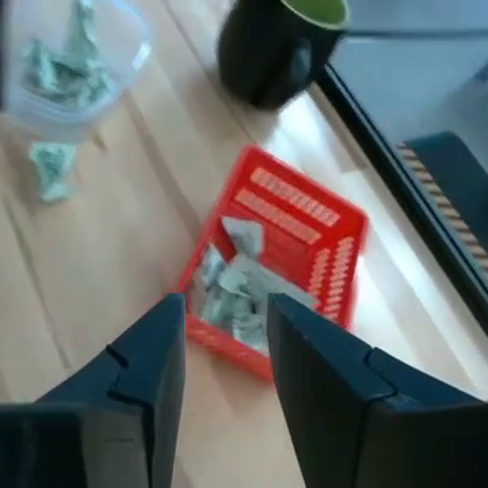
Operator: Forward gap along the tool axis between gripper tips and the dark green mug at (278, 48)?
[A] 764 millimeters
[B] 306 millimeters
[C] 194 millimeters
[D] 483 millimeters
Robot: [B] 306 millimeters
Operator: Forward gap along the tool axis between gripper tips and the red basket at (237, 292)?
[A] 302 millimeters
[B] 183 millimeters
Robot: [B] 183 millimeters
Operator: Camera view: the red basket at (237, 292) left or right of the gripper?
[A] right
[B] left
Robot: [A] right
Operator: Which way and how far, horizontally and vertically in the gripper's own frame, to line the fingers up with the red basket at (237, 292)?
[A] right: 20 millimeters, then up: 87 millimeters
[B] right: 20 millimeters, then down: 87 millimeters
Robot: [B] right: 20 millimeters, then down: 87 millimeters
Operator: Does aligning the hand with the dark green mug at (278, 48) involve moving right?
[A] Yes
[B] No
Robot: [A] Yes
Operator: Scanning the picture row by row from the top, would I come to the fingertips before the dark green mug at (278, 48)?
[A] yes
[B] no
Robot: [B] no
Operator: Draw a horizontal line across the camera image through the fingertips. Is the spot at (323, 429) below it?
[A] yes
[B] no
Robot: [A] yes
